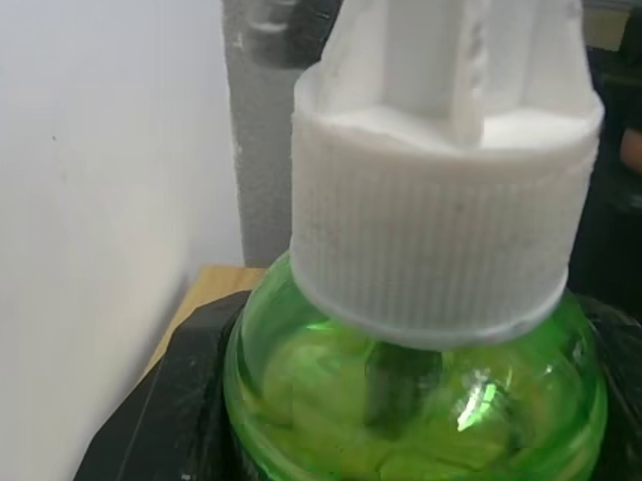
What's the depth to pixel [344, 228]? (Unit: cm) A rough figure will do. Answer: 5 centimeters from the camera.
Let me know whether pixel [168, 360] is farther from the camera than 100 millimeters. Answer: no
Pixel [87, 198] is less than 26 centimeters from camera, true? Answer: no
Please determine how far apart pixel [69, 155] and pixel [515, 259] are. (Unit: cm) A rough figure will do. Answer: Just about 34 centimeters.
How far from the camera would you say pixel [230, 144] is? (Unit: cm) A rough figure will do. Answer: Depth: 69 centimeters.
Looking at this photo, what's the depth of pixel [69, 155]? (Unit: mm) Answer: I'd say 352 millimeters.
